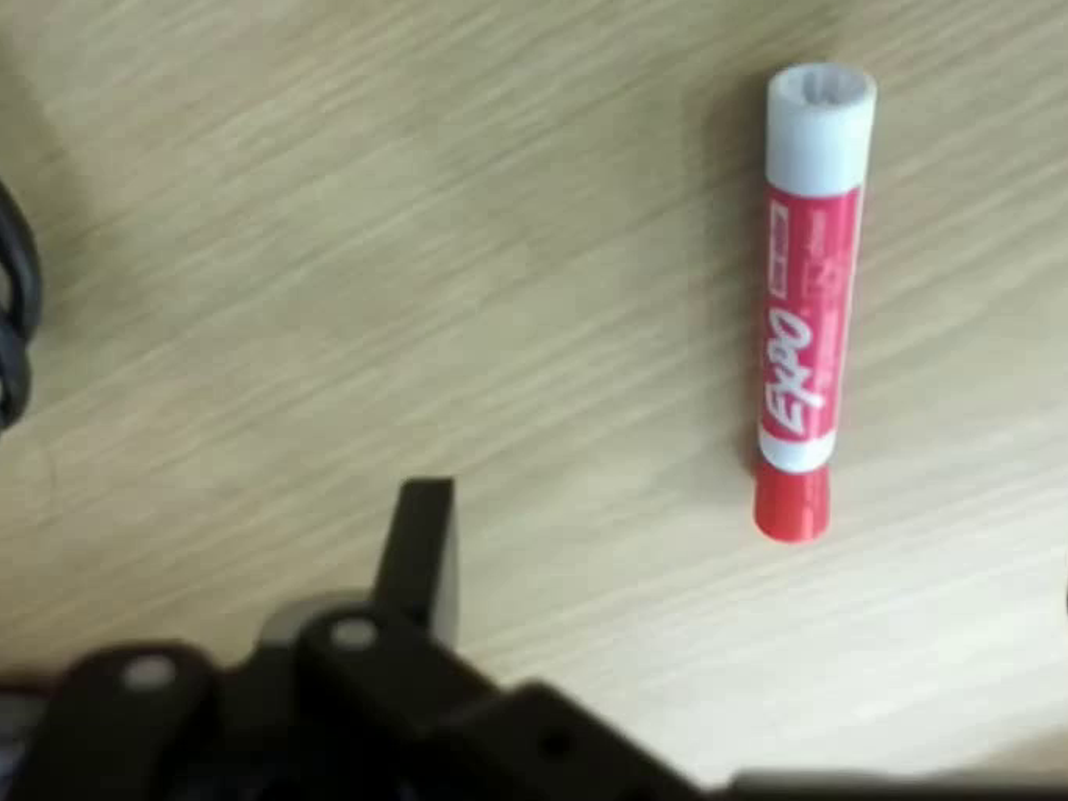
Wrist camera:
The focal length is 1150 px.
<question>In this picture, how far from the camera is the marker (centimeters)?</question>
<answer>21.8</answer>
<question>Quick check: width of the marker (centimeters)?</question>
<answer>1.7</answer>
